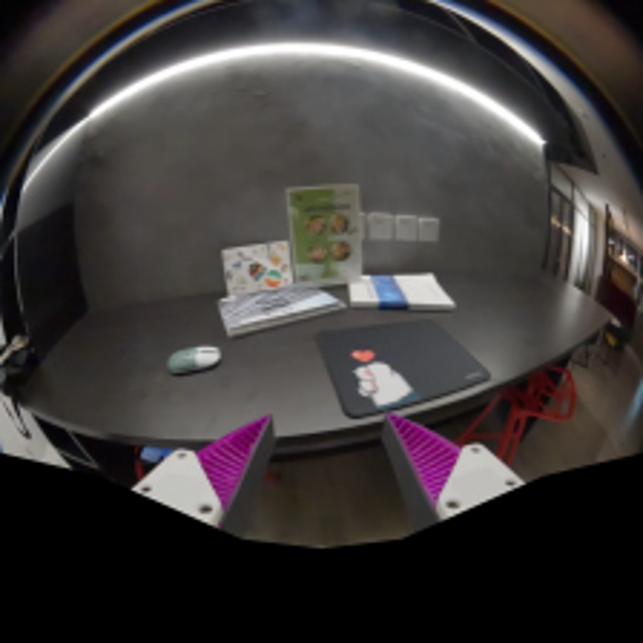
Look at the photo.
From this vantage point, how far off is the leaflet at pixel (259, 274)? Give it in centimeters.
76.2 centimeters
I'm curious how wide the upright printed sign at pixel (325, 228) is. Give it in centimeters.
21.7 centimeters
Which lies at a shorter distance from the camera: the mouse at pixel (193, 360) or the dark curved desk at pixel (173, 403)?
the dark curved desk
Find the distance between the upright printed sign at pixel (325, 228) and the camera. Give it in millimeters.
710 millimeters
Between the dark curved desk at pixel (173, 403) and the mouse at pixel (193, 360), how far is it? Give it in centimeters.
9.7 centimeters
